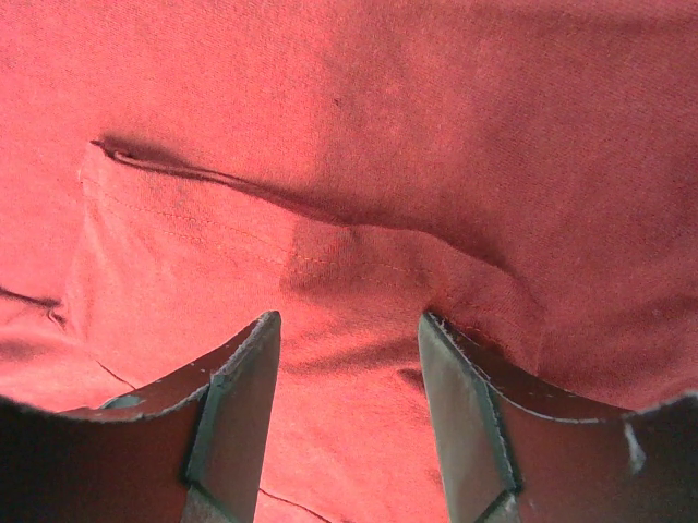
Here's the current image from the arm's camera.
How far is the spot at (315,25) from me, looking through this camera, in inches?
About 4.7 in.
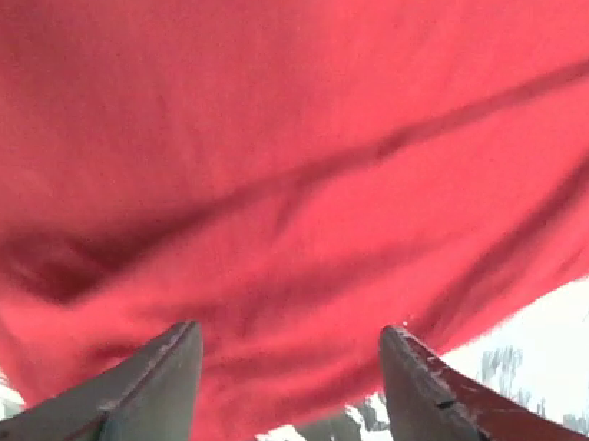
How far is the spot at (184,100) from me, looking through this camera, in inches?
About 8.5 in.
